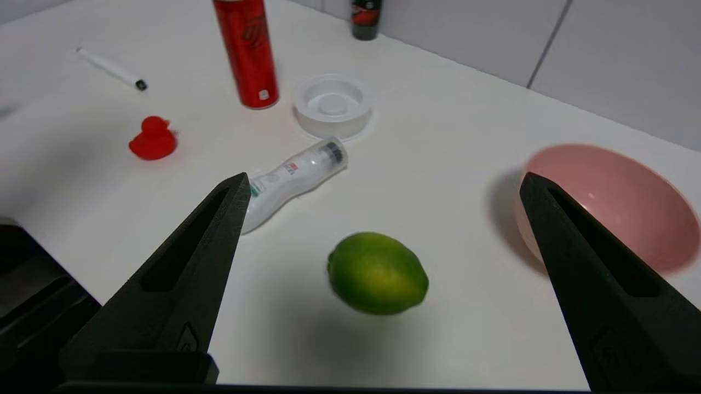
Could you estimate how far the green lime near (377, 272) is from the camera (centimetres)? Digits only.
28
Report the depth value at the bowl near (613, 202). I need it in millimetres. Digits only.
365
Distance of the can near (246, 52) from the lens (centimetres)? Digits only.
42
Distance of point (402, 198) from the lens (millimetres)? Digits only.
400
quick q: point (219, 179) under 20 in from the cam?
yes
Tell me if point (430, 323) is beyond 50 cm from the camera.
no
